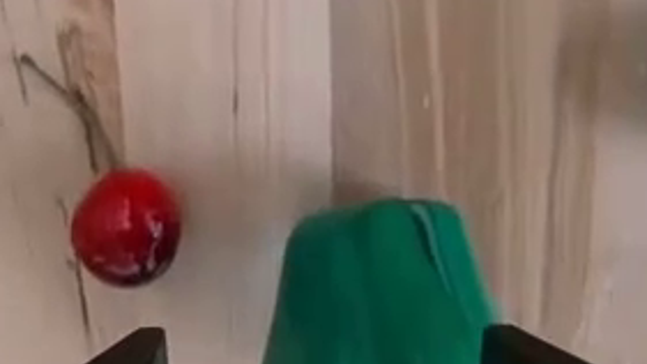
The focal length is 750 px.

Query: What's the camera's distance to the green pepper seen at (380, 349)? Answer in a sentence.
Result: The distance between the lens and the green pepper seen at (380, 349) is 12.4 cm.
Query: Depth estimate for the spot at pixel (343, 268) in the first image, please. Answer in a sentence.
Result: Measured from the camera, the spot at pixel (343, 268) in the first image is 13.2 cm away.
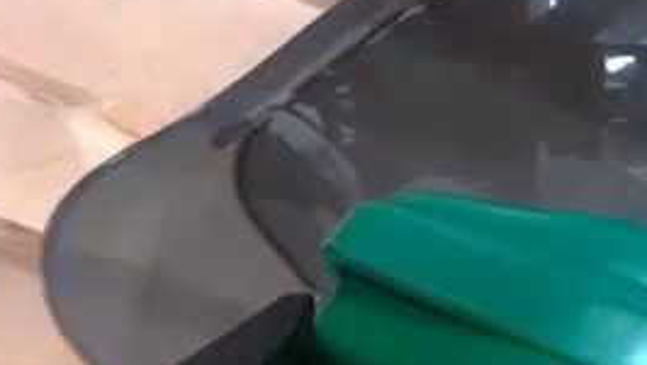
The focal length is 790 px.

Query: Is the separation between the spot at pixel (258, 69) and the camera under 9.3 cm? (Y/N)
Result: N
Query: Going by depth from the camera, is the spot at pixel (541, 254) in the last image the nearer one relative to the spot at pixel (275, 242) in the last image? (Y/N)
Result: Y
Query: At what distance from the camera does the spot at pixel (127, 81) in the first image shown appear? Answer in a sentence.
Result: Relative to the camera, the spot at pixel (127, 81) in the first image shown sits at a depth of 15.7 cm.
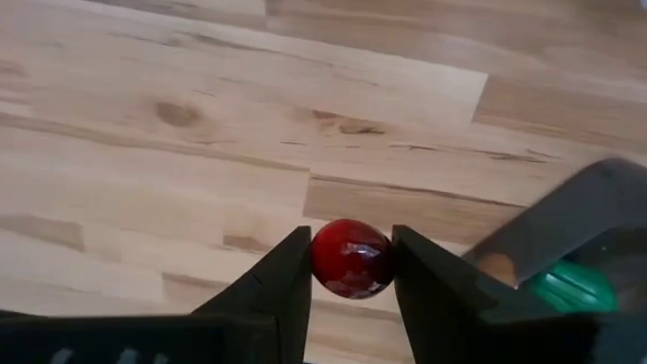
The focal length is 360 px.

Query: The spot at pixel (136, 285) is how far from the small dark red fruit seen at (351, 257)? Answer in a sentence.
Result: From the small dark red fruit seen at (351, 257) to the spot at pixel (136, 285) it is 32.0 cm.
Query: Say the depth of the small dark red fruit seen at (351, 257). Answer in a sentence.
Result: By my estimate, the small dark red fruit seen at (351, 257) is 9.1 cm from the camera.
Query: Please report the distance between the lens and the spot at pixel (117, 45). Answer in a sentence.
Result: Along the camera's viewing axis, the spot at pixel (117, 45) is 23.4 cm out.
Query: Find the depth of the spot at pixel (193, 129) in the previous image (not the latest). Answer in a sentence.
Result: From where the picture was taken, the spot at pixel (193, 129) in the previous image (not the latest) is about 22.5 cm away.
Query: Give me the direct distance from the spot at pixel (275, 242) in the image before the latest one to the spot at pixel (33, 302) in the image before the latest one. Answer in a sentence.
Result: The vector from the spot at pixel (275, 242) in the image before the latest one to the spot at pixel (33, 302) in the image before the latest one has a length of 7.5 cm.
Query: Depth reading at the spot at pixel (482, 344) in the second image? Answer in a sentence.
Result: The range from the camera to the spot at pixel (482, 344) in the second image is 8.4 cm.
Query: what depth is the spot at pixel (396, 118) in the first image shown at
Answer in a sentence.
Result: Relative to the camera, the spot at pixel (396, 118) in the first image shown sits at a depth of 15.7 cm.
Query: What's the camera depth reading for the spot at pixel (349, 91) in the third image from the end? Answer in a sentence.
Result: The estimated depth of the spot at pixel (349, 91) in the third image from the end from the camera is 15.6 cm.
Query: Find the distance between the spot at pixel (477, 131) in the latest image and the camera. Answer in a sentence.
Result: The camera sees the spot at pixel (477, 131) in the latest image at a depth of 24.7 cm.
